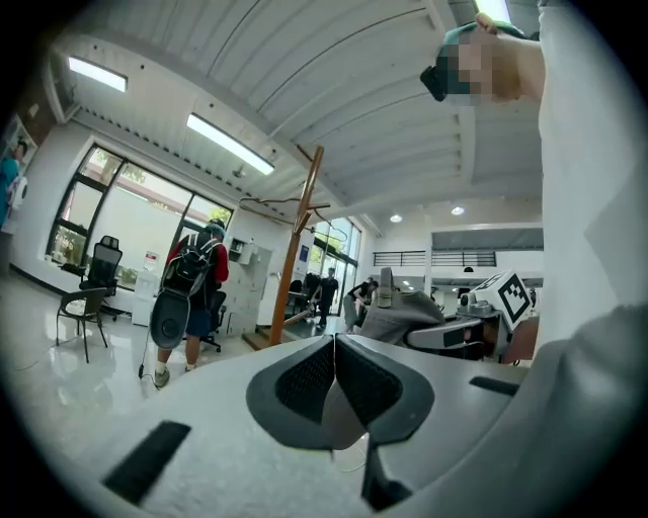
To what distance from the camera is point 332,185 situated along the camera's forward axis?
2.45 m

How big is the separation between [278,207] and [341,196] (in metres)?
1.76

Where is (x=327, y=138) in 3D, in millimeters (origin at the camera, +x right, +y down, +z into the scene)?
(-4, -1550, 1646)

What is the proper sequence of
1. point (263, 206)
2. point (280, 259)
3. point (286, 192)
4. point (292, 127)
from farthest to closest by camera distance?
point (280, 259), point (263, 206), point (286, 192), point (292, 127)

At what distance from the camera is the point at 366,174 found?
217.8 centimetres

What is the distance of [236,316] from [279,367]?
10.519 feet

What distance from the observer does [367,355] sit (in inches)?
3.05

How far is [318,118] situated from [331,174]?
3.168 ft

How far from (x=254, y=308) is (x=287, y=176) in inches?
103.69

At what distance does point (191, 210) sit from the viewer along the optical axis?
2.60m

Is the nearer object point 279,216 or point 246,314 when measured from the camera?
point 246,314

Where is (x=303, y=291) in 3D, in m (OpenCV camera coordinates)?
(-0.738, 0.971, 4.512)

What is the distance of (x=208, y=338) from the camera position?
6.387ft

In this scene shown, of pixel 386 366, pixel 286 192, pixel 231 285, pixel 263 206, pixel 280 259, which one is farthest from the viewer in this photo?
pixel 280 259

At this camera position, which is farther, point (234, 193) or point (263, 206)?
point (263, 206)

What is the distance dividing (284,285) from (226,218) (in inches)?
146.18

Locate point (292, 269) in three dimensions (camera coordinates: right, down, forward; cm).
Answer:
(-11.3, 3.2, 47.5)

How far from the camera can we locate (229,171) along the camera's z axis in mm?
2445

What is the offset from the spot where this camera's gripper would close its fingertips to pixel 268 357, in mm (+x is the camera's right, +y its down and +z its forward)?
(-42, 4, -33)

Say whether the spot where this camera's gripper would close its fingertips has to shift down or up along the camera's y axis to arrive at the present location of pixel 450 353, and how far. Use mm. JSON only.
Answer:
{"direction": "down", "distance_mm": 82}

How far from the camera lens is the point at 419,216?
19.405 ft

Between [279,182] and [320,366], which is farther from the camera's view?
[279,182]

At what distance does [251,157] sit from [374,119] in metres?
1.53

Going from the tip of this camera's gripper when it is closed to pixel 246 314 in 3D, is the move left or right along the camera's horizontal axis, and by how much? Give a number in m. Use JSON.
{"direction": "left", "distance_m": 1.622}

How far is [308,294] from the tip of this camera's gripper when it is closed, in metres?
4.67

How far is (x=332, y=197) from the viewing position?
2.53 meters

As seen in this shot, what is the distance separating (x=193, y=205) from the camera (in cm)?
262.7
